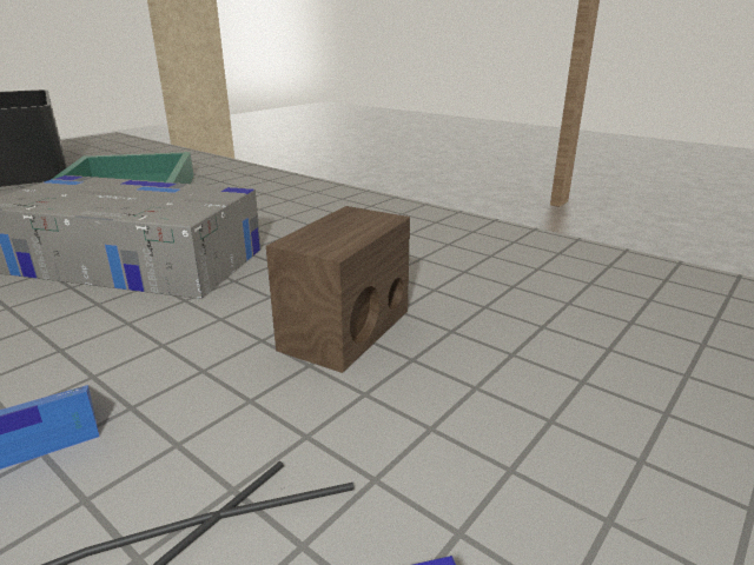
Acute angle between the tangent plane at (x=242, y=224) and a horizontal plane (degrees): 90
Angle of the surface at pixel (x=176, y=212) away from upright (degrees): 90
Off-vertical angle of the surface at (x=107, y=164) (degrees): 0
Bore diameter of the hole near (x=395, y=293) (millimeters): 20
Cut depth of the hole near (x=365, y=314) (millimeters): 6
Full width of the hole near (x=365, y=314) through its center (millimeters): 32
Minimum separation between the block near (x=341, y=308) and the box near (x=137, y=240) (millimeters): 83
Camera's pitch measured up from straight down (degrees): 65
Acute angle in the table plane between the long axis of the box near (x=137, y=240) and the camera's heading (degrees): 76
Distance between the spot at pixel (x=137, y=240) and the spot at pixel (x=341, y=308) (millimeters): 169
